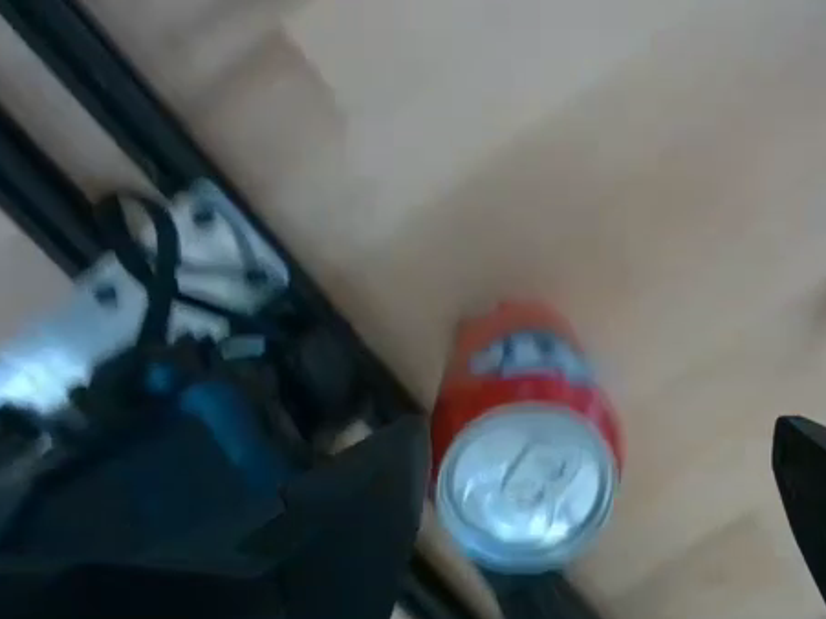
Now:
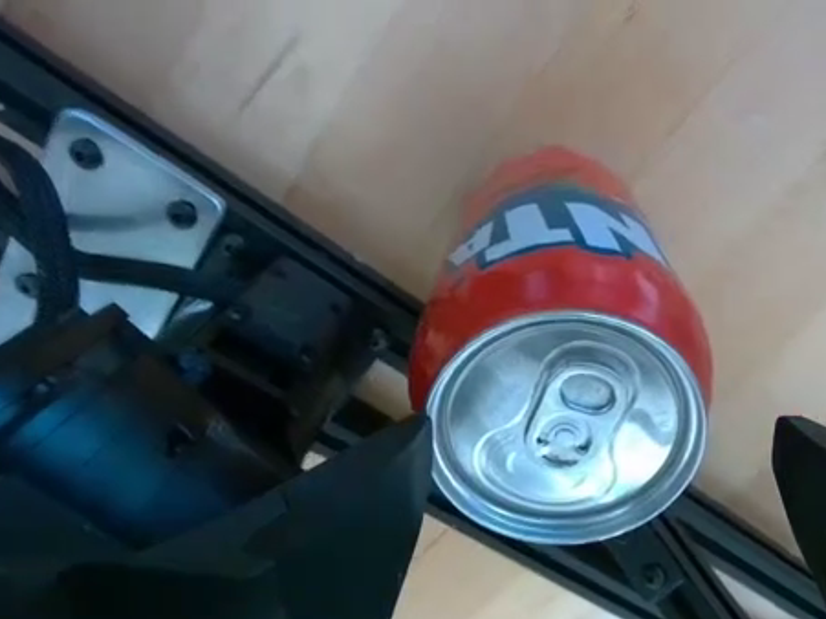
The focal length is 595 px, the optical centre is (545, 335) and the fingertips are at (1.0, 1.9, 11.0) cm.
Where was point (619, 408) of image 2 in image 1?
[565, 477]
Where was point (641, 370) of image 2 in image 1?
[583, 456]
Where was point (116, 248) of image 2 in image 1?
[198, 289]
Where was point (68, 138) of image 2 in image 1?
[193, 202]
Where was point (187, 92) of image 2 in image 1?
[288, 196]
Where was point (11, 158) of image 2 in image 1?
[157, 215]
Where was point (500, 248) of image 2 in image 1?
[508, 364]
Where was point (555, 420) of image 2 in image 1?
[522, 479]
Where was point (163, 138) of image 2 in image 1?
[257, 220]
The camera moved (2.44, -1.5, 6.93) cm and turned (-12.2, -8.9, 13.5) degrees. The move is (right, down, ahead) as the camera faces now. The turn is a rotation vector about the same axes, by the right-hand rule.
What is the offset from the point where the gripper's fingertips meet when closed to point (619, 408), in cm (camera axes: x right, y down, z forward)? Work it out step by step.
Same point in image 1: (565, 477)
Lens distortion: small
With the camera's turn undone = (565, 477) rotated by (12.2, 8.9, -13.5) degrees = (674, 331)
Disparity in y = 331 - 408 = -77 px
Pixels from centre = 331 - 335 = -4 px
Depth = (focal length * move down - pixels from centre * move ahead) / disparity = (595 * (-1.5) - (-4) * 6.93) / (-77) = (-892.5 - (-27.72)) / (-77) = -864.78 / (-77) = 11.2 cm
Right of the camera = (x - centre x) * depth / focal length = (619 - 545) * 11.2 / 595 = 1.4 cm
Down from the camera = (y - centre y) * depth / focal length = (408 - 335) * 11.2 / 595 = 1.4 cm
From the fingertips = (right, down, depth) - fingertips = (1.4, 1.4, 11.2) - (1.0, 1.9, 11.0) = (0.4, -0.5, 0.2) cm
Between the fingers? yes
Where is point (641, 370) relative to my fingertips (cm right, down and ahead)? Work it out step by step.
Same point in image 1: (583, 456)
Lens distortion: small
With the camera's turn undone = (583, 456) rotated by (12.2, 8.9, -13.5) degrees = (688, 307)
Disparity in y = 307 - 370 = -63 px
Pixels from centre = 307 - 335 = -28 px
Depth = (focal length * move down - pixels from centre * move ahead) / disparity = (595 * (-1.5) - (-28) * 6.93) / (-63) = (-892.5 - (-194.04)) / (-63) = -698.46 / (-63) = 11.1 cm
Right of the camera = (x - centre x) * depth / focal length = (641 - 545) * 11.1 / 595 = 1.8 cm
Down from the camera = (y - centre y) * depth / focal length = (370 - 335) * 11.1 / 595 = 0.7 cm
From the fingertips = (right, down, depth) - fingertips = (1.8, 0.7, 11.1) - (1.0, 1.9, 11.0) = (0.8, -1.2, 0.1) cm
Between the fingers? maybe
